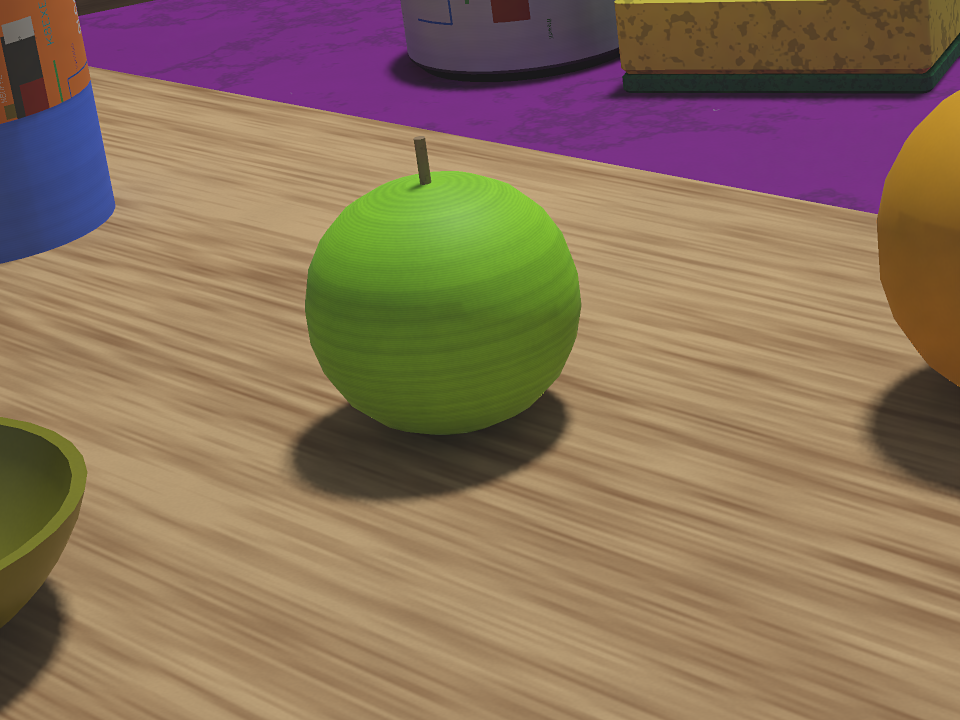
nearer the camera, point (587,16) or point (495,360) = point (495,360)
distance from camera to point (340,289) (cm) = 47.4
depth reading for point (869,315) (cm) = 53.0
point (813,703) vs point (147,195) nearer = point (813,703)
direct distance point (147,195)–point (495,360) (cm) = 24.8
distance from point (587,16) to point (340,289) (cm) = 29.9
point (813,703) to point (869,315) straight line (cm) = 17.0
